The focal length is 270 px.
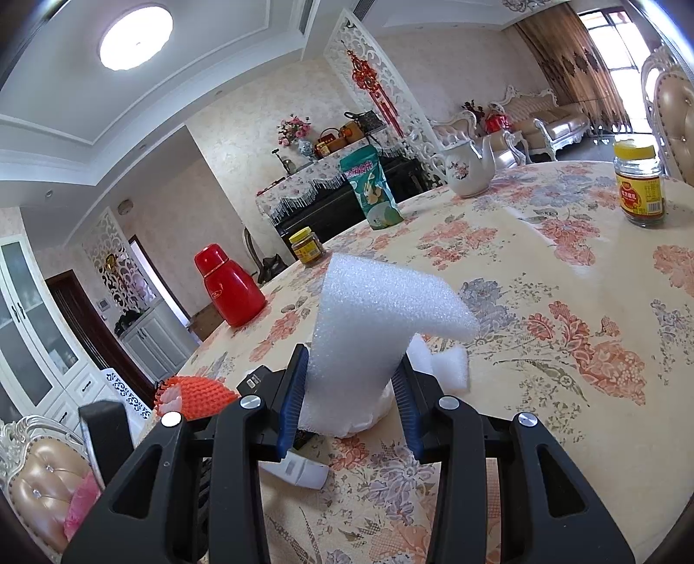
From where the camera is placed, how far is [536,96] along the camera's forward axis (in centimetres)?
287.1

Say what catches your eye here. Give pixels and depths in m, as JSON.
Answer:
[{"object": "white foam sheet", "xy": [369, 321], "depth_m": 0.100}]

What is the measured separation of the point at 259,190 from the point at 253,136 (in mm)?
632

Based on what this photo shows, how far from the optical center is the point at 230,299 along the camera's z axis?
67.7 centimetres

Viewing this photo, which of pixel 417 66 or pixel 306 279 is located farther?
pixel 417 66

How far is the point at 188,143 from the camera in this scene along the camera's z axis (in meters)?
2.596

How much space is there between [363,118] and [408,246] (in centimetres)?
246.7

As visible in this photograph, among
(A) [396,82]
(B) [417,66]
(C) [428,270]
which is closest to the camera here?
(C) [428,270]

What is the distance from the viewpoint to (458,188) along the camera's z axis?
62.5 cm

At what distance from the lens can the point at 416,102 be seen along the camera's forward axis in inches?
72.68

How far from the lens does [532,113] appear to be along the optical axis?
9.456ft

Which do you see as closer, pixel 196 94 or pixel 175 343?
pixel 196 94

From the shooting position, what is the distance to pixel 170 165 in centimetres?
278.3

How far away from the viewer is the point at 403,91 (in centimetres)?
186.0

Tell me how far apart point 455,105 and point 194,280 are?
4697 mm

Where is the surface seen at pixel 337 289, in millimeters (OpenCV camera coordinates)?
(-5, 1, 101)

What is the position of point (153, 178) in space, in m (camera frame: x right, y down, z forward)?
(-2.707, -1.489, 2.724)

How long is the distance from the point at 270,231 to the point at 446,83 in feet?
10.337
